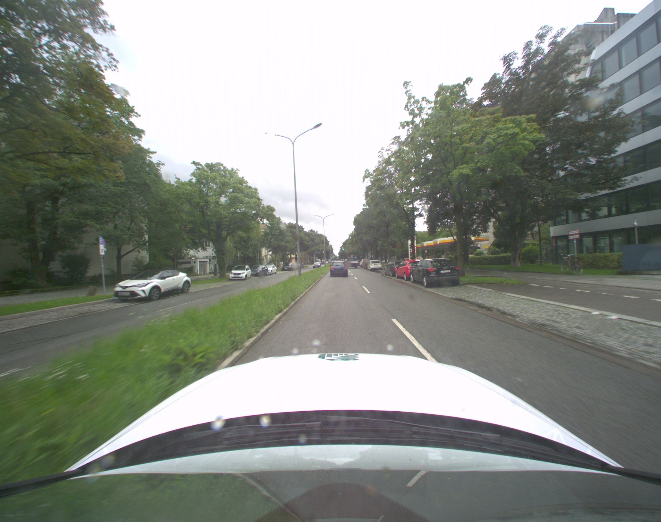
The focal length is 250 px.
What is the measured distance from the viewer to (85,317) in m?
8.83

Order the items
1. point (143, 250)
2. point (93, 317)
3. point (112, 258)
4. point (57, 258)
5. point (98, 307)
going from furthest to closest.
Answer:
point (143, 250) → point (112, 258) → point (57, 258) → point (98, 307) → point (93, 317)

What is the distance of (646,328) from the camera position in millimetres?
4962

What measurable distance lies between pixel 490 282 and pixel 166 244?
2798cm

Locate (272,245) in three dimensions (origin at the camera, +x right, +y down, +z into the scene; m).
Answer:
(-12.45, -2.69, 49.16)

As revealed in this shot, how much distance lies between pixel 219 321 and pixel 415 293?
871 centimetres

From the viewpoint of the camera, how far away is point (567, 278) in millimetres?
12178

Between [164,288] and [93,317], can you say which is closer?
[93,317]

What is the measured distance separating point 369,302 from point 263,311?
14.3 feet

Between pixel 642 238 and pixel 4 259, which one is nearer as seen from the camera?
pixel 4 259

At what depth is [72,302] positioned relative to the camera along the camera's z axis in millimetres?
11298

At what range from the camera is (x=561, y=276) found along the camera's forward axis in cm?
1313

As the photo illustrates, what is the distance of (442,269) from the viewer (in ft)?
39.8

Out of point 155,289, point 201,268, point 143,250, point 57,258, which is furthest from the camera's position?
point 201,268

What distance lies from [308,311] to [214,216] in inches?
948

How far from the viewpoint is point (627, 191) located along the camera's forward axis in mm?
21508

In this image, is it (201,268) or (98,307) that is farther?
(201,268)

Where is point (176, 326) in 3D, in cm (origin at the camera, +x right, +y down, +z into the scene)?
(-265, 110, 412)

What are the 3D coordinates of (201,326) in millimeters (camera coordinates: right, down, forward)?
(-2366, 1172, 4377)

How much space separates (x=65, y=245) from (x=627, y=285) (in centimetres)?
3092

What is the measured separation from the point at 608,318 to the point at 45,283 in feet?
98.0

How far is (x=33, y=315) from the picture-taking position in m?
9.34

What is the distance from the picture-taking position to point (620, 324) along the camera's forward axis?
210 inches
